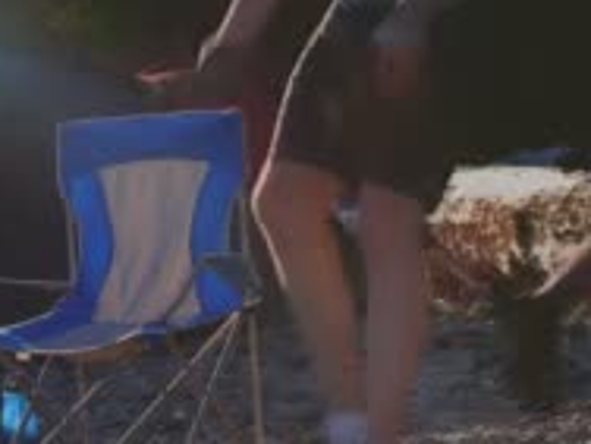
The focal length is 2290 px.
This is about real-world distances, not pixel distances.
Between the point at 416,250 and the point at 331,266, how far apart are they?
0.29m

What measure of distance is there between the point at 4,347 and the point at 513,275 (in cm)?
328

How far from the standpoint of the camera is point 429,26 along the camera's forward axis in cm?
420

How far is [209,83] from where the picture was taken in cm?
444

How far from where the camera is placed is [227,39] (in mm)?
4523

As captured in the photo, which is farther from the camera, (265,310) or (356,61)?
(265,310)

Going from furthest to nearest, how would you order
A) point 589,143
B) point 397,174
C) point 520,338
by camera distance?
1. point 589,143
2. point 520,338
3. point 397,174

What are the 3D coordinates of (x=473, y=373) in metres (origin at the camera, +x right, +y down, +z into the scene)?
(0.56, 0.48, 7.44)

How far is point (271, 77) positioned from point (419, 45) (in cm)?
575

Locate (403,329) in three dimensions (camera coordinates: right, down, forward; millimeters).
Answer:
(203, 201, 4378)

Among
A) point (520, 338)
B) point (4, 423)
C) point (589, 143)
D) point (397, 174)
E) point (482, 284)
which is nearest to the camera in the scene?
point (397, 174)

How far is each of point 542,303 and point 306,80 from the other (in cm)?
101

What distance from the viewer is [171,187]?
6.41 m

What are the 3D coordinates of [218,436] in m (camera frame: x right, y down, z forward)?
(-0.22, 0.61, 6.63)

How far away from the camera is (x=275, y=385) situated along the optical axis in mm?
7796

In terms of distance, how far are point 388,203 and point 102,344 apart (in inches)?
59.8

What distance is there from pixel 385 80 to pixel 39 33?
787cm

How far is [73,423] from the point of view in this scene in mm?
6004

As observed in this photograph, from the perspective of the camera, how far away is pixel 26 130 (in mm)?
8723

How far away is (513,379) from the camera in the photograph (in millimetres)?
5225

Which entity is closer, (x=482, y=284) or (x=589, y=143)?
(x=482, y=284)

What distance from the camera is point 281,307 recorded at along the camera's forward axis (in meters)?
9.17
